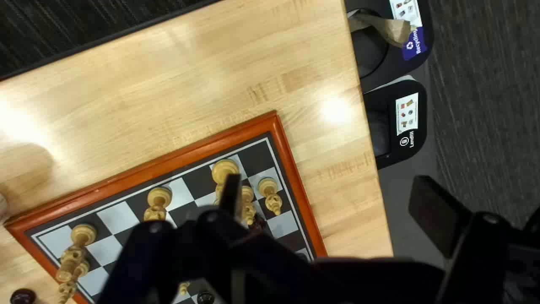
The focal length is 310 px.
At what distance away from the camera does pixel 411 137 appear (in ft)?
4.23

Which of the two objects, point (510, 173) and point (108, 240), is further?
point (510, 173)

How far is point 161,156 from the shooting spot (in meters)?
0.41

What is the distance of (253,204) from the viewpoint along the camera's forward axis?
446 mm

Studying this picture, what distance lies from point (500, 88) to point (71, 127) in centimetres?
212.6

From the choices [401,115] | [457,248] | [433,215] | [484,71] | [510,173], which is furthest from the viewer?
[510,173]

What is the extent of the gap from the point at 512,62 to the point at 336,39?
1.86 m

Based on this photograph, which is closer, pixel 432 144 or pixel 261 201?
pixel 261 201

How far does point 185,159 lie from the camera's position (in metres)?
0.40

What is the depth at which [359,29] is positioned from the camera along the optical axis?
89.9 centimetres

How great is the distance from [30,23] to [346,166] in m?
1.31

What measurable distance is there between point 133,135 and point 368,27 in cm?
76.7

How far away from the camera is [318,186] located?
48.0 centimetres

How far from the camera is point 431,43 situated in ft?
3.12

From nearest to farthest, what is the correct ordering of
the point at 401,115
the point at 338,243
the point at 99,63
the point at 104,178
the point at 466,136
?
the point at 99,63 → the point at 104,178 → the point at 338,243 → the point at 401,115 → the point at 466,136

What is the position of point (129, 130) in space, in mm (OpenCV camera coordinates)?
(-178, -28, 389)

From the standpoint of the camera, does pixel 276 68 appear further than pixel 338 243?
No

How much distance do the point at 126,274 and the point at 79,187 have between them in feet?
1.25

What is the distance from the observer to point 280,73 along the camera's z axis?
1.307 feet

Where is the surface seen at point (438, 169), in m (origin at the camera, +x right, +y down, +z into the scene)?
(1.047, 0.106, 1.931)

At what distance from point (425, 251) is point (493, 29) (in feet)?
4.58

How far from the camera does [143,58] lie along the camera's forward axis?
361 millimetres

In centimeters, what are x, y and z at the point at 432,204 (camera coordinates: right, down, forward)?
(7.3, 2.3, 13.9)
